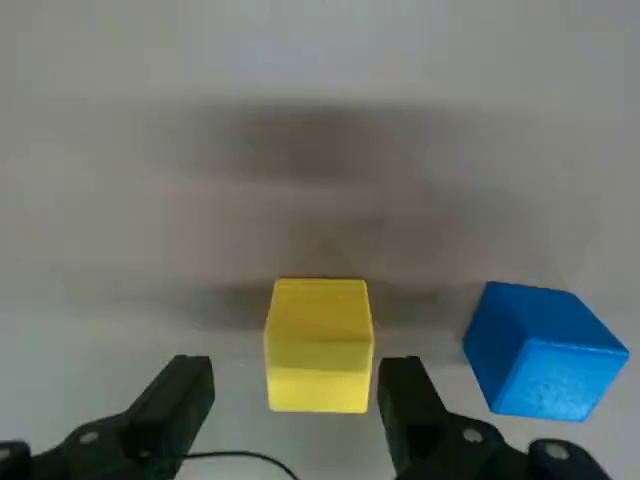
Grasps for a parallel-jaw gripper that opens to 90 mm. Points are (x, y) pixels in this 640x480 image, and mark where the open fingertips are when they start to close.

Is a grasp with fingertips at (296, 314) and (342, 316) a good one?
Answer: No

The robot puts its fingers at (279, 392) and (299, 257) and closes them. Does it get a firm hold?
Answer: Yes

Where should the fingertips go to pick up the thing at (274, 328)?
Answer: [[253, 333], [386, 335]]

